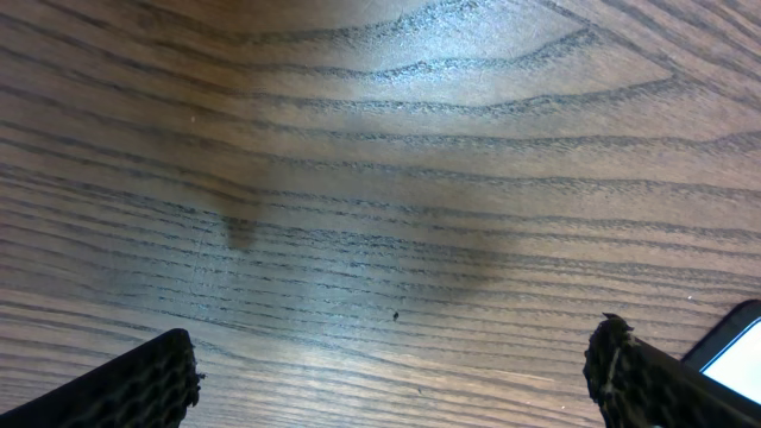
Work out how far left or right the phone at (725, 356) is from the claw. Reply in plain English. Answer: Close to 145 mm to the right.
how far in front of the tool tip is the phone at (725, 356), along the approach
Reply in plain English. Answer: About 48 mm, forward only.
How far above or below the gripper's pointing line does the phone at (725, 356) sit in the in-hand camera? Reply in plain English. Answer: Target offset 51 mm down.
